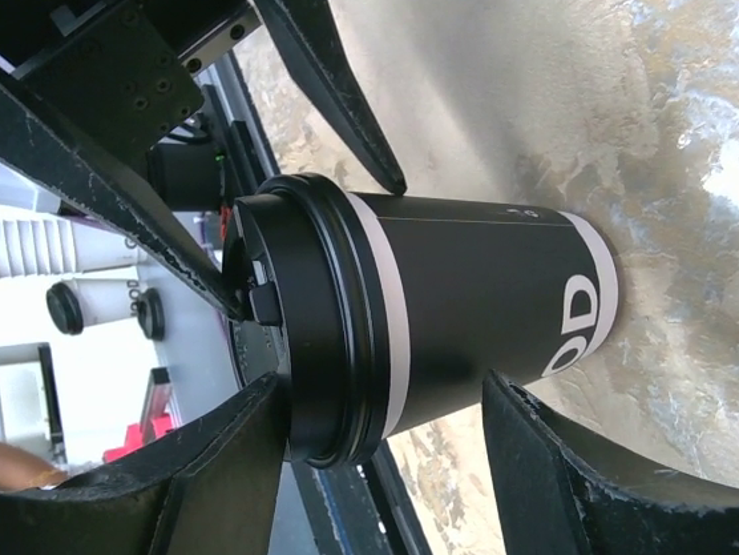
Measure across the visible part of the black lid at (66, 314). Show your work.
Physical span ≈ 8.4 cm
Edge pixels: (56, 284), (73, 335)
Apparent span = √((73 − 56)² + (335 − 284)²) = 54 px
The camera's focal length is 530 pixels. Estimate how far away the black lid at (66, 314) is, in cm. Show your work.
Distance from the camera = focal length × physical span / apparent span = 530 × 8.4 / 54 = 82.4 cm
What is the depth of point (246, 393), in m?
0.121
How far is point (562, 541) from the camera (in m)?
0.080
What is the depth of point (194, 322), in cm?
67.3
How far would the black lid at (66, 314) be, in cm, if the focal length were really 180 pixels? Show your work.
Distance from the camera = focal length × physical span / apparent span = 180 × 8.4 / 54 = 28.0 cm
